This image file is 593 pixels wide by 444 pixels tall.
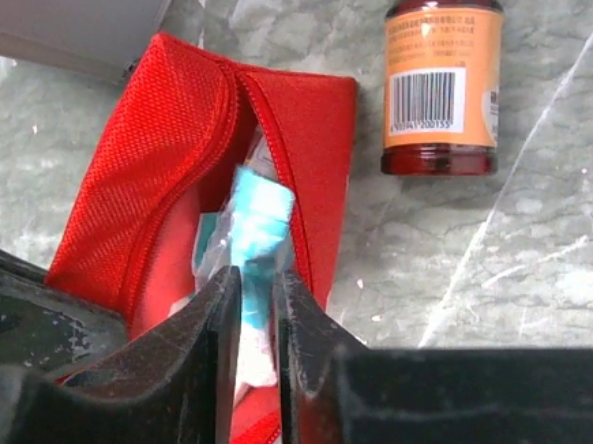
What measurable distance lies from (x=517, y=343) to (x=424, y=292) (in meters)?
0.046

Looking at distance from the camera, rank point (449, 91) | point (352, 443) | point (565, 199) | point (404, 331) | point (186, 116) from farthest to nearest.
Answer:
point (404, 331)
point (565, 199)
point (449, 91)
point (186, 116)
point (352, 443)

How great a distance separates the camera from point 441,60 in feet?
0.629

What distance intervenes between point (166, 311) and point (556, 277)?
0.164 metres

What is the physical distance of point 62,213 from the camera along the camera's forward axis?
0.920ft

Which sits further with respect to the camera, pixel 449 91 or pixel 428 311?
pixel 428 311

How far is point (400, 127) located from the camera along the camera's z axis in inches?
7.94

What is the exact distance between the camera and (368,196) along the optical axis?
0.245 meters

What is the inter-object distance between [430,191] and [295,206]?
0.097 meters

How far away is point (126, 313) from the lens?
0.174 meters

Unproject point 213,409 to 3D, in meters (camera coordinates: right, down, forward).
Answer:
(-0.015, 0.034, 0.098)

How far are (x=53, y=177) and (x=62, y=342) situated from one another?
0.144 meters

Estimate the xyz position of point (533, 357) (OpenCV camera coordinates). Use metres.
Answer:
(0.015, 0.009, 0.035)

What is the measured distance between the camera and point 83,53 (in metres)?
0.213

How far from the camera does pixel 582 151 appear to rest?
0.224m

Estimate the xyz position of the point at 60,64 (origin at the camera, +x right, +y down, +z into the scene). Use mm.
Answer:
(-91, -61, 203)

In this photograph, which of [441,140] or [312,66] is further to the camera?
[312,66]

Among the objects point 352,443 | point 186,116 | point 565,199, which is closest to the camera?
point 352,443

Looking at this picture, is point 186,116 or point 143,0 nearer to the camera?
point 186,116

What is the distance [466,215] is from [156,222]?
140 millimetres

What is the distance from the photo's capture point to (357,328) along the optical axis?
0.833ft

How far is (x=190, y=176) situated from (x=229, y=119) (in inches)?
0.80

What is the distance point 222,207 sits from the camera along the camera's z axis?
0.557ft
